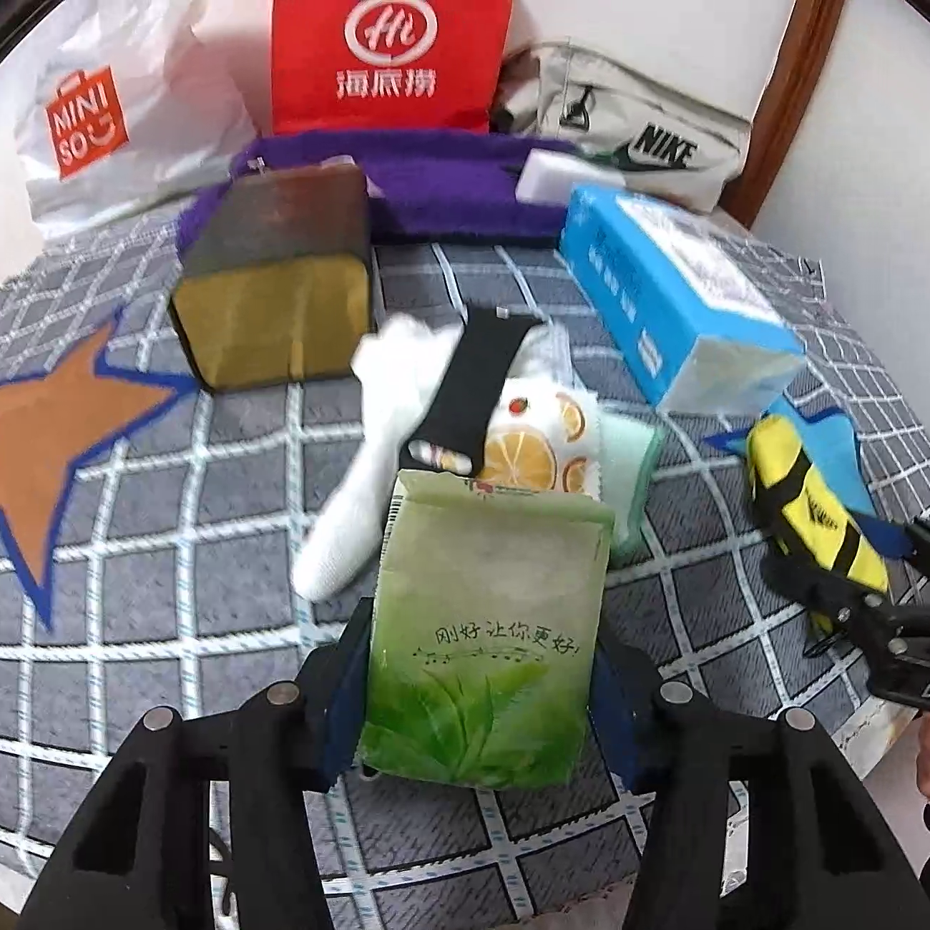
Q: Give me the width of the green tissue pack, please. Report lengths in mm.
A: It's about 50 millimetres across.
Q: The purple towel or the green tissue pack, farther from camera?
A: The purple towel is the more distant one.
